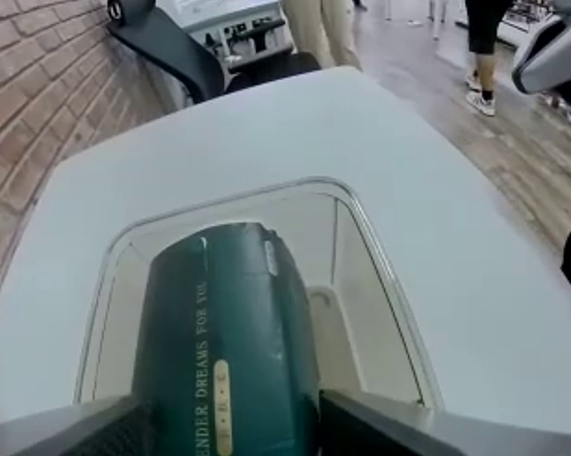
Which is the more distant of the point at x=266, y=89 and the dark green packet at x=228, y=397?
A) the point at x=266, y=89
B) the dark green packet at x=228, y=397
A
Straight-line distance, the point at x=82, y=138 to the dark green packet at x=228, y=397?
A) 1075 millimetres
B) 726 millimetres
C) 2353 millimetres
D) 1590 millimetres
B
what is distance of the point at x=147, y=75 to the camera
A) 638 millimetres
B) 1257 millimetres
C) 2477 millimetres
D) 4880 millimetres
B
Is it the point at x=69, y=130 or the point at x=343, y=141 that's farther from the camera?
A) the point at x=343, y=141
B) the point at x=69, y=130
B
Let me know the depth of the point at x=193, y=134.
A) 393 millimetres
B) 201 millimetres
A
Relative to the camera, is the point at x=418, y=110 nearer than the point at x=82, y=138?
A) Yes
B) No
B
